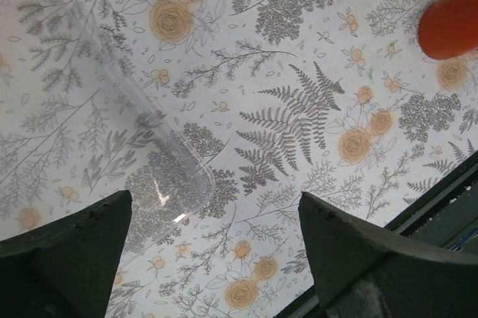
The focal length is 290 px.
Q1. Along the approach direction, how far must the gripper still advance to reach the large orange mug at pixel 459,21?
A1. 205 mm.

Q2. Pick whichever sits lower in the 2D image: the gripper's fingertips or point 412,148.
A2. The gripper's fingertips.

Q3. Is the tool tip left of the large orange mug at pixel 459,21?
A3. Yes.

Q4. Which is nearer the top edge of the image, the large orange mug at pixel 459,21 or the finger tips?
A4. The large orange mug at pixel 459,21.

